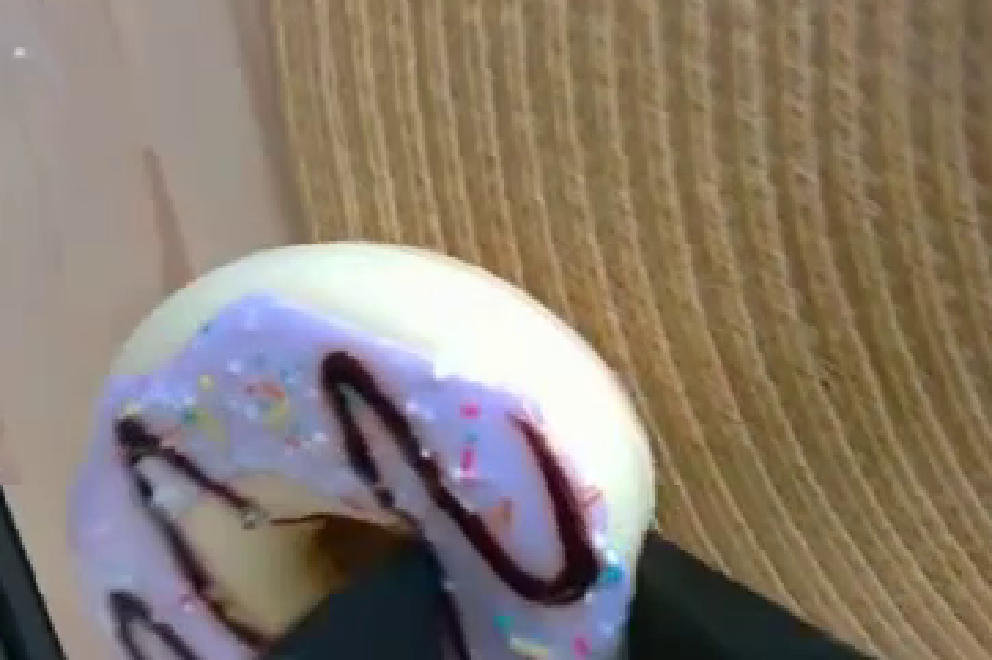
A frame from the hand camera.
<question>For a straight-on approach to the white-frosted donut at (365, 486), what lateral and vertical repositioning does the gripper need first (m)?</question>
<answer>0.020 m to the left; 0.019 m up.</answer>
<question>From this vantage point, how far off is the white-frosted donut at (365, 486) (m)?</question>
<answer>Approximately 0.091 m.</answer>
